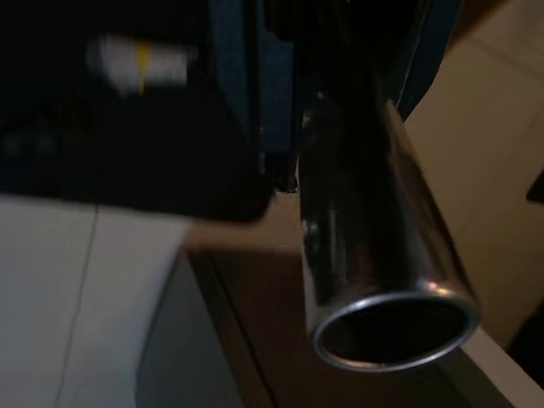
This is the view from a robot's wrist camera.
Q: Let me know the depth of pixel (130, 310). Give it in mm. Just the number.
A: 962
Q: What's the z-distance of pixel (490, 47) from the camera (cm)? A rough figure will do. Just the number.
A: 96
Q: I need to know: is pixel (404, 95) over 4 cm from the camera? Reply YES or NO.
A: YES.
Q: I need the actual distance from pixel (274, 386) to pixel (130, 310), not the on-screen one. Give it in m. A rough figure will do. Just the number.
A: 0.43
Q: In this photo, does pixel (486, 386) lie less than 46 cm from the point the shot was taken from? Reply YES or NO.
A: NO.
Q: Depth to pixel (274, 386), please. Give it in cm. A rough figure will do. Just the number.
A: 68
